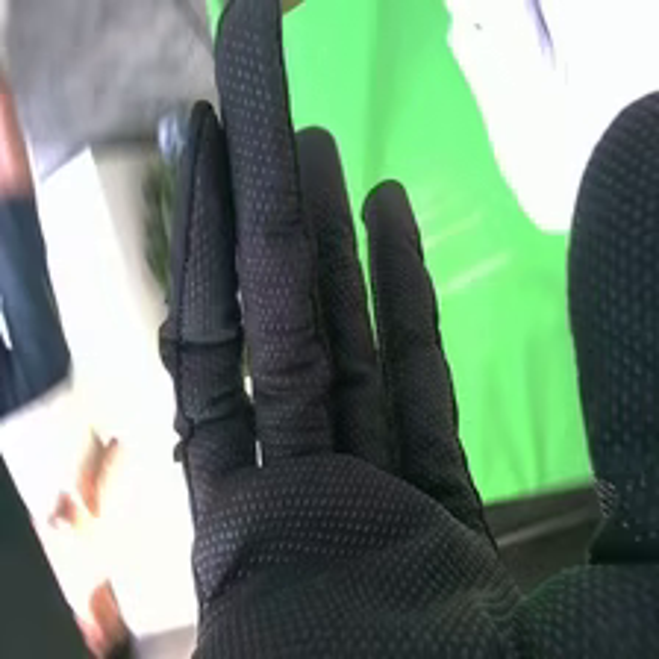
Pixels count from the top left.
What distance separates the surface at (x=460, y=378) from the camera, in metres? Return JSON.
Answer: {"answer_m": 1.146}
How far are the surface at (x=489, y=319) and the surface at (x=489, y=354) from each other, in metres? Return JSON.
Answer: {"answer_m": 0.069}
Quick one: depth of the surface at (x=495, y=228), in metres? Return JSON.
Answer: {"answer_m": 1.065}
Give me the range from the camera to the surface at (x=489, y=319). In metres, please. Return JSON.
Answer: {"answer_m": 1.104}
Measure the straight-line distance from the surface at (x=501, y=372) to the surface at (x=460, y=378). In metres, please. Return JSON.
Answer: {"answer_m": 0.134}
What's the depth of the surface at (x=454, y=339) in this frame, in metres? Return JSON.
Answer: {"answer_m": 1.132}
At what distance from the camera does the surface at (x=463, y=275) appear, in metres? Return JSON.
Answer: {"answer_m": 1.100}
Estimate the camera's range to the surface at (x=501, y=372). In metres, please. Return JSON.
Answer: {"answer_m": 1.122}
